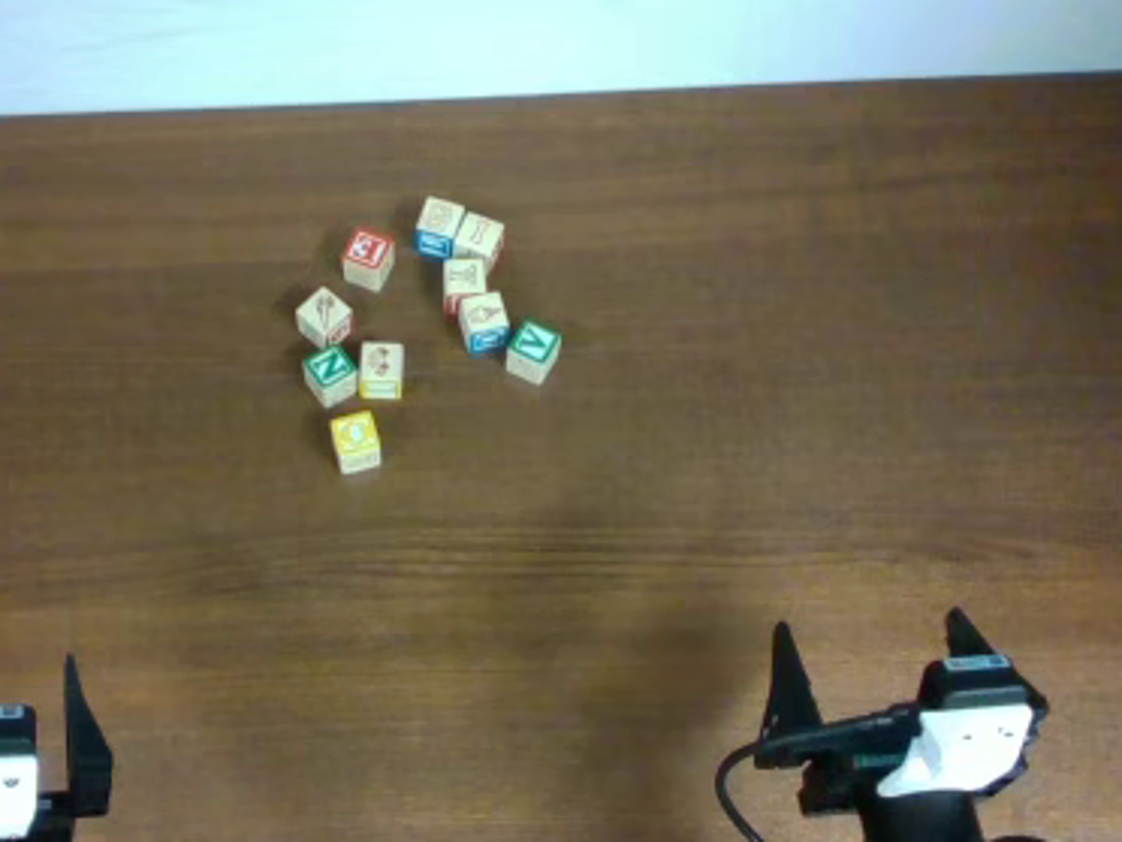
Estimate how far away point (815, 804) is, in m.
0.734
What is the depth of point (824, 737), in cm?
70.5
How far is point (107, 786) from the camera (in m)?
0.738
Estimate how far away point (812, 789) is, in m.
0.728
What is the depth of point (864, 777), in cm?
69.7
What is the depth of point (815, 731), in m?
0.706
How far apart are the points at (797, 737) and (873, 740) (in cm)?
3.8
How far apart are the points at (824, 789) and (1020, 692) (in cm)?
11.7
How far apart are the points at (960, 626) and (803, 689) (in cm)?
10.5
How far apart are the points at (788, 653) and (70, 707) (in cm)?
39.0
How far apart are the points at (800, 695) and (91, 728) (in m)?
0.375
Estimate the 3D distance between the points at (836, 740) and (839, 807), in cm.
6.0
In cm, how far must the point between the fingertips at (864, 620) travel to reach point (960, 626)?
5.0
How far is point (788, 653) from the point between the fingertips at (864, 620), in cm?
5.9
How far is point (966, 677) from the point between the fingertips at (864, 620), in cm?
6.4
